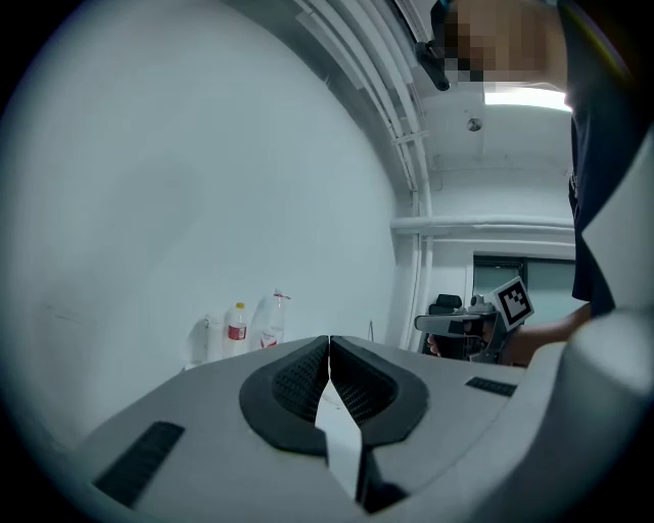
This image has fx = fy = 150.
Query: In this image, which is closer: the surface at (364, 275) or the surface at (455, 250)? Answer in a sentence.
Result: The surface at (364, 275) is nearer the lens.
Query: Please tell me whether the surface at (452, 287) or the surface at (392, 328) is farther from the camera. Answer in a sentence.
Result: The surface at (392, 328) is deeper.
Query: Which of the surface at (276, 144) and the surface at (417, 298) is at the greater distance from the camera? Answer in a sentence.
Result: The surface at (417, 298) is farther.
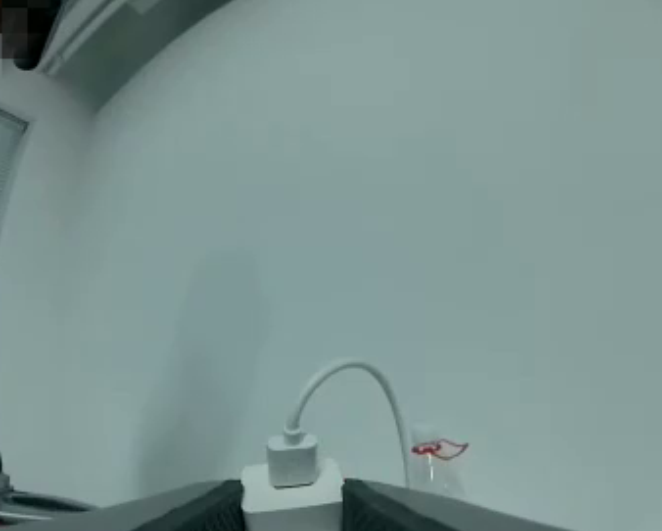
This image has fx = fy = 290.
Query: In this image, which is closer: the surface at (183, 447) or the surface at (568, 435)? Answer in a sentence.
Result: The surface at (568, 435) is nearer the lens.
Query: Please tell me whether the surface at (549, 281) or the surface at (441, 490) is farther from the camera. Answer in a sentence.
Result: The surface at (549, 281) is deeper.
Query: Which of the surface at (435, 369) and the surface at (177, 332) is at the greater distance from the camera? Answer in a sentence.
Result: The surface at (177, 332) is farther.
